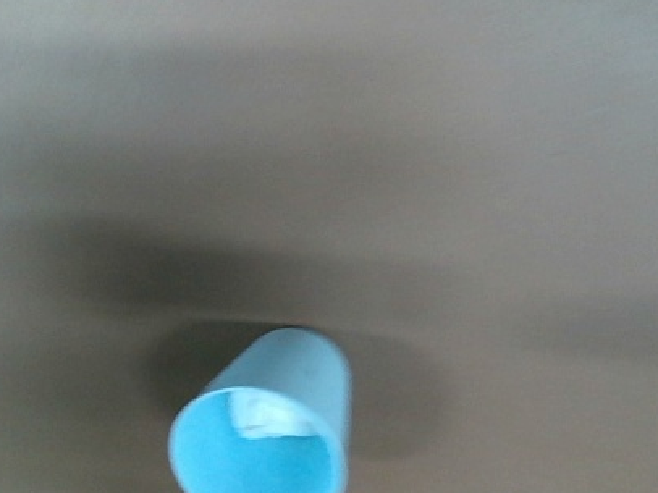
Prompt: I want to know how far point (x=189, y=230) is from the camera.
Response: 32.9 cm.

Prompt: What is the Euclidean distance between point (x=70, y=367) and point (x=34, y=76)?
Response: 16.6 cm.

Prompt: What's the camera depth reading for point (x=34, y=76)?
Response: 31.8 cm.

